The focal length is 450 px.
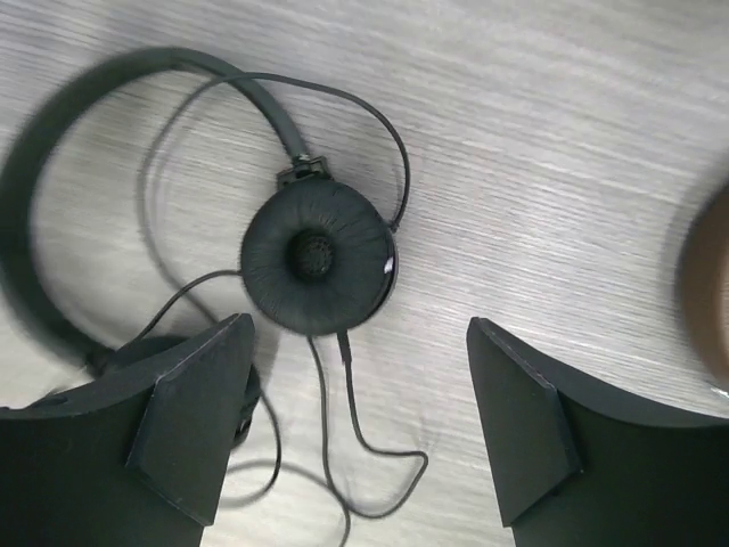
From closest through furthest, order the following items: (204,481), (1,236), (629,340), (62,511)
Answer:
(62,511), (204,481), (1,236), (629,340)

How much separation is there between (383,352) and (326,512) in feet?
0.341

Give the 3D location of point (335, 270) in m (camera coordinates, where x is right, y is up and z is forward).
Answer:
(-0.013, 0.001, 0.186)

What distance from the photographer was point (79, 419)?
0.198 ft

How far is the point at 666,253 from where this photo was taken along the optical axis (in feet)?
0.765

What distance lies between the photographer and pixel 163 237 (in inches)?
8.94

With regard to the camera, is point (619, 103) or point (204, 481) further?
point (619, 103)

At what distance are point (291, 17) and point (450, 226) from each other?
0.413 feet

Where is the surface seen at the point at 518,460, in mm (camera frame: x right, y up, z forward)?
(34, -42, 100)

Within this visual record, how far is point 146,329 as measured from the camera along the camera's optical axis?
0.235m

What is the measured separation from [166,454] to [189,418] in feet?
0.037

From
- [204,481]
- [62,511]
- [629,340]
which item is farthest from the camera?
[629,340]

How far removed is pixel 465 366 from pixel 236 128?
17.1 centimetres

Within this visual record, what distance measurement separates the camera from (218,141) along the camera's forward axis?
219mm

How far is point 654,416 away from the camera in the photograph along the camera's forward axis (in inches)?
2.60

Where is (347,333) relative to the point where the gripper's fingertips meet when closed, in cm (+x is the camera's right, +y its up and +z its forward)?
(-0.7, -1.4, 8.9)

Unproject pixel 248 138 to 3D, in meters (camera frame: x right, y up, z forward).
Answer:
(-0.058, 0.066, 0.219)

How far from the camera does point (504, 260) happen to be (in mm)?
232

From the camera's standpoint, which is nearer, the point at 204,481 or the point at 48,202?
the point at 204,481

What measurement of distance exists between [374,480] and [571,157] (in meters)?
0.205

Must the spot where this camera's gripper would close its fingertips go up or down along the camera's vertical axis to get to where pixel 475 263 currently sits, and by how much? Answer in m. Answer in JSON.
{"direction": "up", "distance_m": 0.023}

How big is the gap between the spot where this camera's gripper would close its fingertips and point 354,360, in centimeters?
9.7

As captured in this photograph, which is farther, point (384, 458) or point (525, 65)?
point (384, 458)

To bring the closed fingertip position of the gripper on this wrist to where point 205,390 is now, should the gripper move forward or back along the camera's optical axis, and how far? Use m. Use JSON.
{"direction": "back", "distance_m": 0.044}

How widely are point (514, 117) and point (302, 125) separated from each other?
0.342 ft

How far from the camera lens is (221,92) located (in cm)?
21.4

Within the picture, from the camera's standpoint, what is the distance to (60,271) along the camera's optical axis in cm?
22.9
